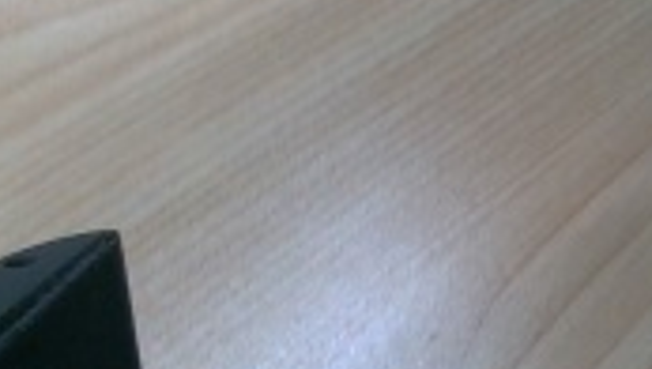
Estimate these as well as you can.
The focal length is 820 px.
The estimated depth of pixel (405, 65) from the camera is 17.3 cm.
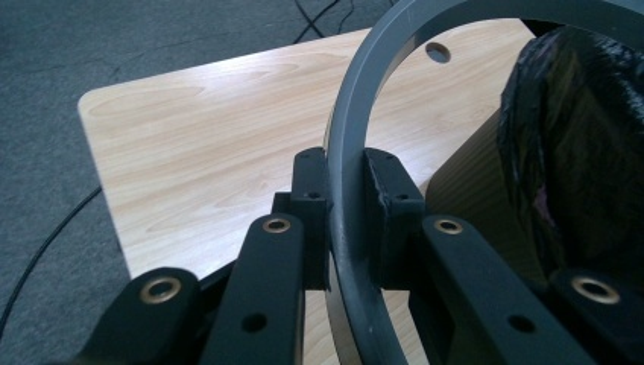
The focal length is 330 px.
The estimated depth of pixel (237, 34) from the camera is 133.4 cm.
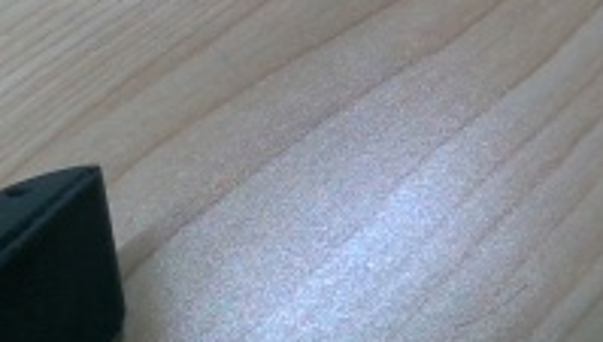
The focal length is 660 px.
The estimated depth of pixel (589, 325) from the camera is 9.0 cm.
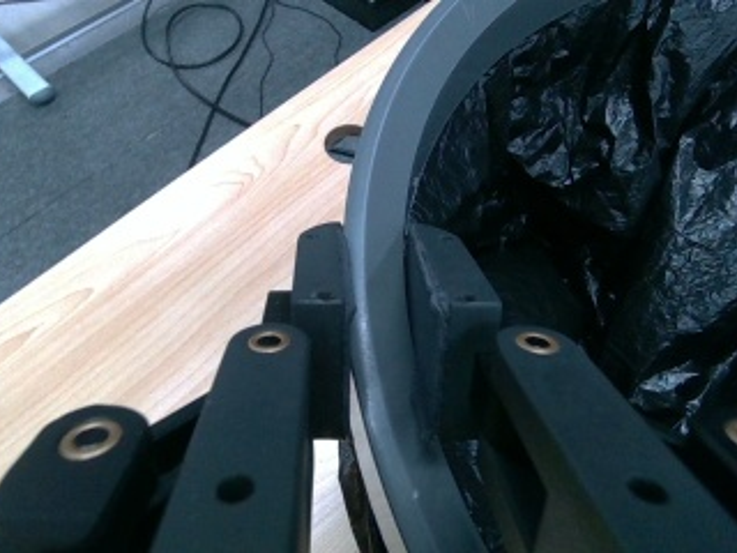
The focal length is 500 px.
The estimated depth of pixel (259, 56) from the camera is 145.8 cm.
